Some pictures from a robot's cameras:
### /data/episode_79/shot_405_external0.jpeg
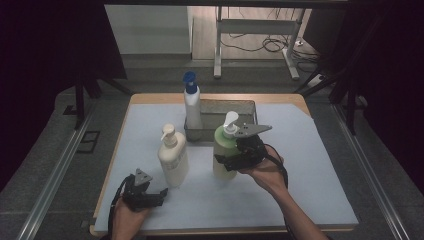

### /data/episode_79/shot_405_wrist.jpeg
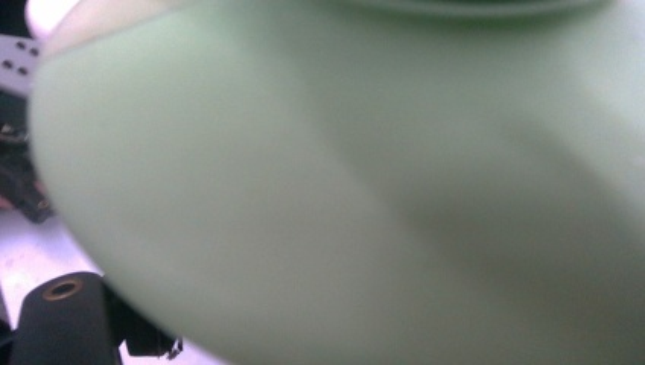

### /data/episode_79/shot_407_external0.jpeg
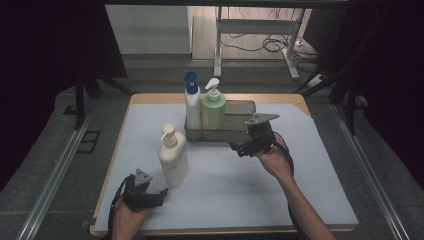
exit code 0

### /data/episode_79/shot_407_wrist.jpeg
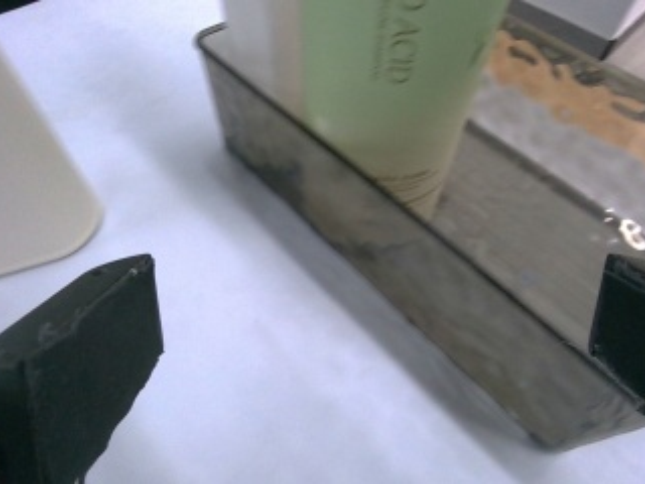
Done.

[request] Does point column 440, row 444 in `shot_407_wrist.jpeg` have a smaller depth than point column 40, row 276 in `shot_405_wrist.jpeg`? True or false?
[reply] True
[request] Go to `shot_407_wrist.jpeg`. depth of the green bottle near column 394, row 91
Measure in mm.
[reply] Approximately 155 mm
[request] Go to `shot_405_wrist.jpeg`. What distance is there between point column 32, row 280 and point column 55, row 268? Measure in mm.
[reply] Approximately 16 mm
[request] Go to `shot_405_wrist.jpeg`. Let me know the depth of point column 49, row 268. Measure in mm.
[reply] Approximately 255 mm
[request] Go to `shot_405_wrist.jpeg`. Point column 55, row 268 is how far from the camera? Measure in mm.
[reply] Approximately 254 mm
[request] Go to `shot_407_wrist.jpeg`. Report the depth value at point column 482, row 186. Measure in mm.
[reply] Approximately 273 mm
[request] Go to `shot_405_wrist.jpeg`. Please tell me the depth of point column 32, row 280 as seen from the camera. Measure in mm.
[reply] Approximately 250 mm
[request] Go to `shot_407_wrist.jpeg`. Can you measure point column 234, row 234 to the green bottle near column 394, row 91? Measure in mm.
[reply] Approximately 134 mm
